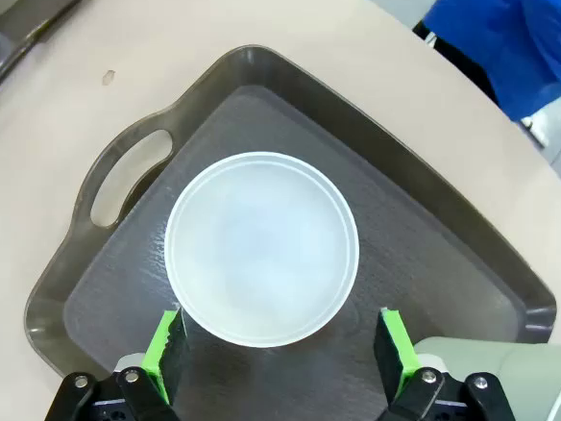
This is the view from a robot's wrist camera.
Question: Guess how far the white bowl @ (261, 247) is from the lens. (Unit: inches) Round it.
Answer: Estimated at 9 inches.

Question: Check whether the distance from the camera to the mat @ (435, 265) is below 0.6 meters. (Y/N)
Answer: Y

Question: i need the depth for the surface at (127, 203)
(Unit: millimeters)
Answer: The surface at (127, 203) sits about 244 millimeters away.

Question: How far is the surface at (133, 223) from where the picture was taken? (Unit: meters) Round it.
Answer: About 0.24 meters.

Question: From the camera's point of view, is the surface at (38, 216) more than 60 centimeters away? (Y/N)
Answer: N

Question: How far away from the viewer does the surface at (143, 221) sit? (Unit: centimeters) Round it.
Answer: About 24 centimeters.

